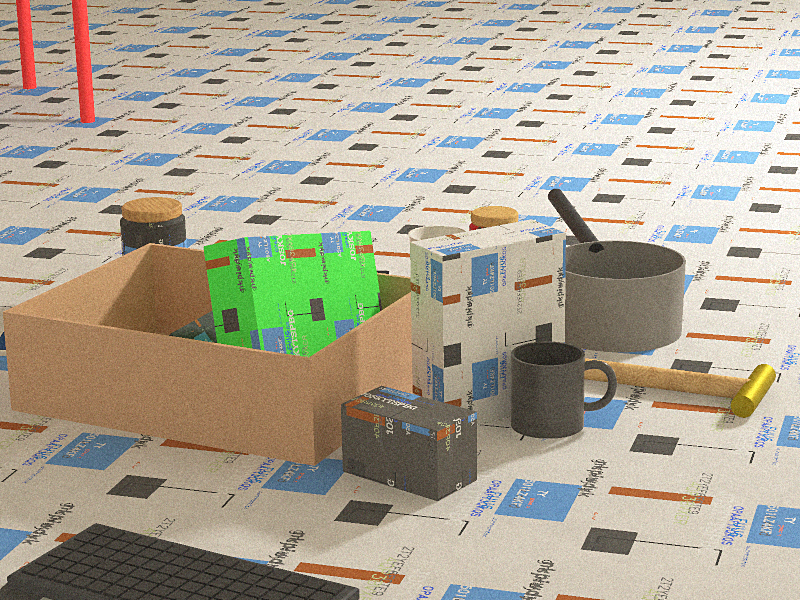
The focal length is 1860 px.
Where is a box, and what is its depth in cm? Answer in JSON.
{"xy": [409, 442], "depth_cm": 188.9}
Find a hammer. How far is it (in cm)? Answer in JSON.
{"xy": [695, 383], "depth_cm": 214.4}
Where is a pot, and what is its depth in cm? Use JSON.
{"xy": [619, 302], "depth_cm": 227.7}
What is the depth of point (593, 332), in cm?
229.9
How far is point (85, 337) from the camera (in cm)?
206.9
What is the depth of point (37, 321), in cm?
209.3
